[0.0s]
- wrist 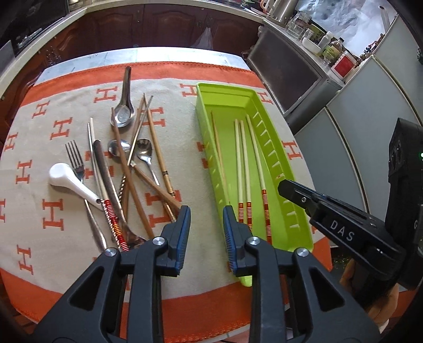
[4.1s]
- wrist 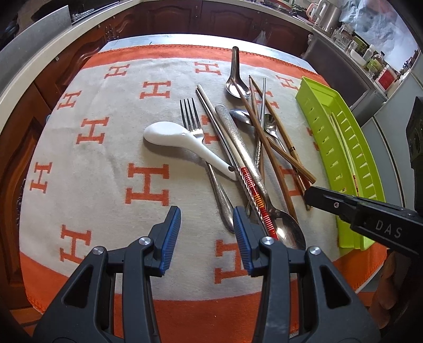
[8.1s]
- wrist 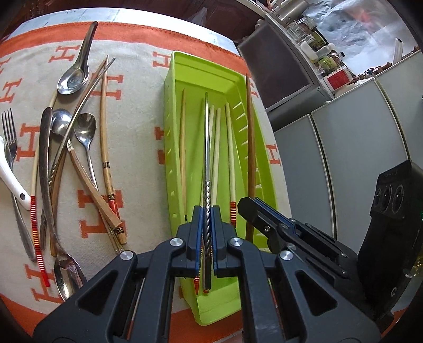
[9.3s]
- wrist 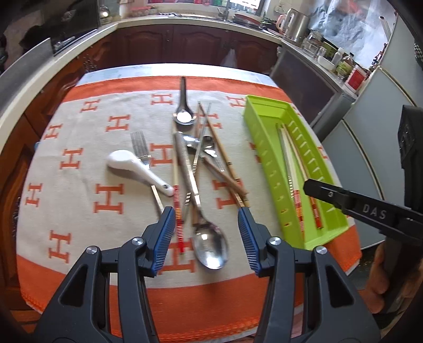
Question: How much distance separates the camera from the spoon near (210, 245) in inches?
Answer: About 6.9 inches.

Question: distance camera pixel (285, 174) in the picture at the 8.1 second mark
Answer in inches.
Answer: 23.9 inches from the camera.

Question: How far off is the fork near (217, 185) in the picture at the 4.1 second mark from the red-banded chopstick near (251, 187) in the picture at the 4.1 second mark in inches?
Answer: Estimated: 1.4 inches.

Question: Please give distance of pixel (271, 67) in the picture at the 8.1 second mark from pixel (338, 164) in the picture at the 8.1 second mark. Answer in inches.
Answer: roughly 21.6 inches

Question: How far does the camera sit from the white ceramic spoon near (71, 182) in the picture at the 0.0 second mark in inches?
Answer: Estimated at 6.2 inches.

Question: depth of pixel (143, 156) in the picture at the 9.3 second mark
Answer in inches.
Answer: It's 9.4 inches away.

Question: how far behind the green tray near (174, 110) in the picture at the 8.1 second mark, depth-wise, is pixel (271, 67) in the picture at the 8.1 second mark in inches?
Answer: About 20.2 inches.

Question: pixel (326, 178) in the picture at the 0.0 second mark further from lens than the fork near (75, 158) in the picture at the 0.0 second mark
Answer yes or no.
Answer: Yes

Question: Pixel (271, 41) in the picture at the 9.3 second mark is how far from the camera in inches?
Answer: Its depth is about 31.8 inches.

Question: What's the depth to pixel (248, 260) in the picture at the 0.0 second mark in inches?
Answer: I'd say 2.8 inches.

